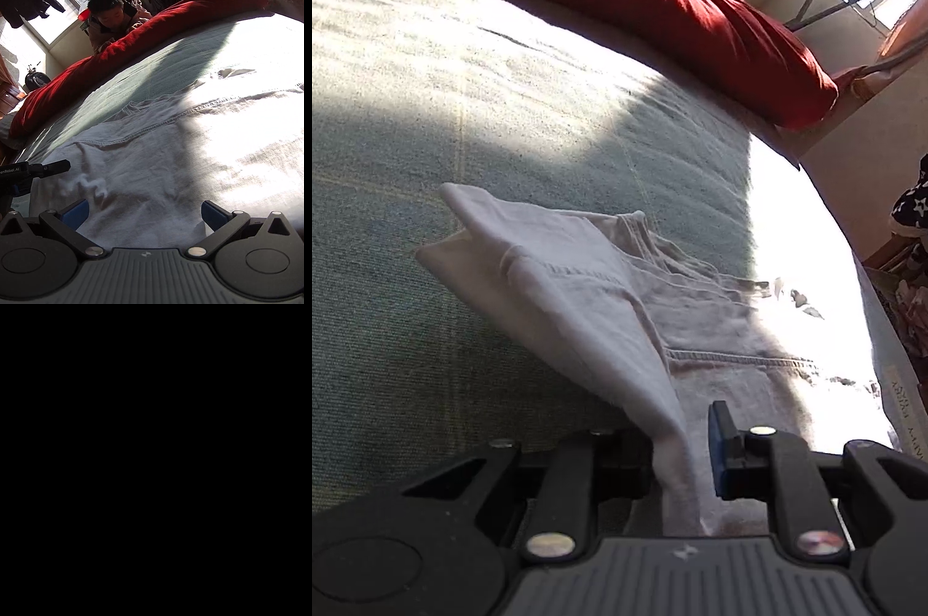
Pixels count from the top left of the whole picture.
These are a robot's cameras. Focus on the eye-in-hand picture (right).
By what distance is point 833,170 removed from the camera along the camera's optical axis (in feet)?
5.661

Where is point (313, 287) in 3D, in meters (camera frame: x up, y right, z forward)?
(0.008, -0.132, 0.166)

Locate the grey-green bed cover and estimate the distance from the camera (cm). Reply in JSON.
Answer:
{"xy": [352, 164], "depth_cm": 20.9}

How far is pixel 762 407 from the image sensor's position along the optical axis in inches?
11.33

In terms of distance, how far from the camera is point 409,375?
0.175m

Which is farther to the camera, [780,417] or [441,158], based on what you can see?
[780,417]

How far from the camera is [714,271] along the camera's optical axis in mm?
358

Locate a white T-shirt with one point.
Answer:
(592, 281)

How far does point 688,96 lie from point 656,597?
67.2 cm

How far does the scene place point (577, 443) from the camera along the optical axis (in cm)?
9.8

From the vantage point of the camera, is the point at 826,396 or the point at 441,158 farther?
the point at 826,396

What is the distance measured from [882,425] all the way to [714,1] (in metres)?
0.778

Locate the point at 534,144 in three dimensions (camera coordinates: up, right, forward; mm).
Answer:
(119, -66, 320)

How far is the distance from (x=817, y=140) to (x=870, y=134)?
26.1 cm

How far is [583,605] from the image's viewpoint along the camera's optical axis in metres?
0.050

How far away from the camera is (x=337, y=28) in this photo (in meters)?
0.251

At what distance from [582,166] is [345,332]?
225 mm

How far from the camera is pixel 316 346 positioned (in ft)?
0.505

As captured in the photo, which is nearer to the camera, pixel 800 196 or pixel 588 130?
pixel 588 130
